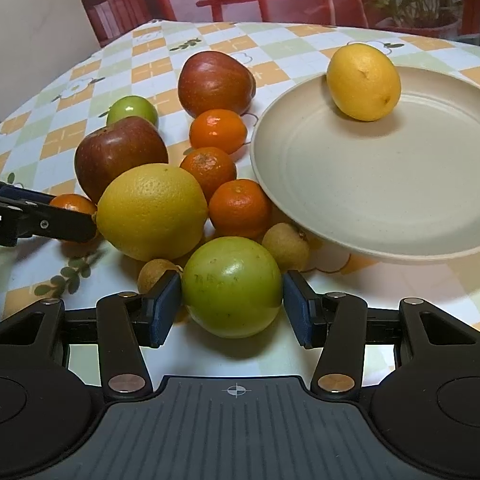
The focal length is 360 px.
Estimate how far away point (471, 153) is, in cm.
20.7
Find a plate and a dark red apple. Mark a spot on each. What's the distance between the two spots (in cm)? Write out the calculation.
Plate: at (440, 179), depth ~ 20.0 cm
Dark red apple: at (130, 143), depth ~ 22.1 cm
Gap in the image plane ~ 20.0 cm
Depth gap = 22.1 - 20.0 = 2.1 cm
Straight-line distance = sqrt(gap in the image plane**2 + depth gap**2) = sqrt(20.0**2 + 2.1**2) = 20.1 cm
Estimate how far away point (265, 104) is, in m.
0.315
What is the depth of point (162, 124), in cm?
32.9
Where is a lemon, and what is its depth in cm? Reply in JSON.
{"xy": [363, 81], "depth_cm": 22.6}
